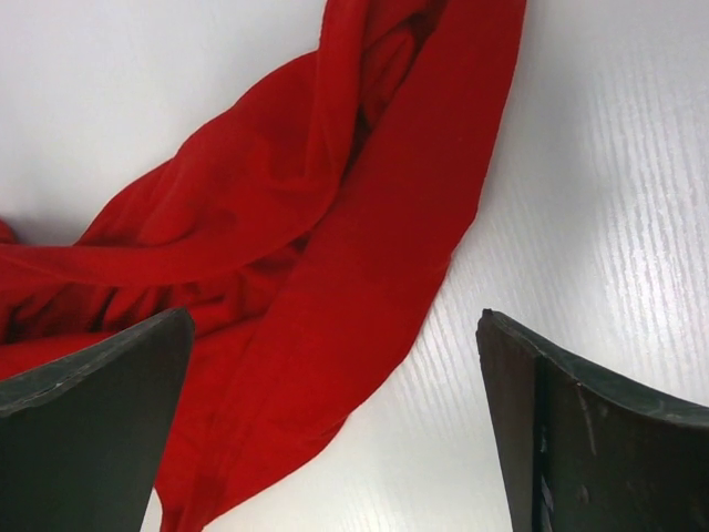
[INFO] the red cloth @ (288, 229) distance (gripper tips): 8.0 cm
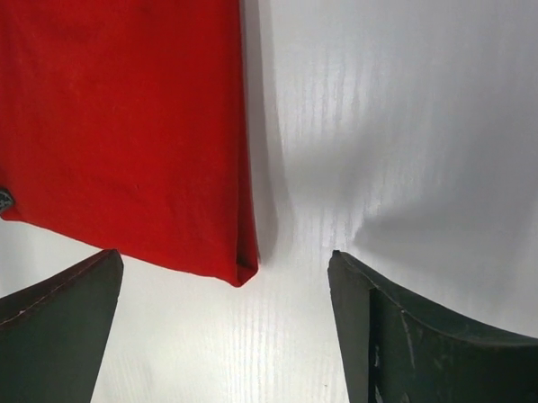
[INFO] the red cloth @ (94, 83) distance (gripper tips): 12.0 cm
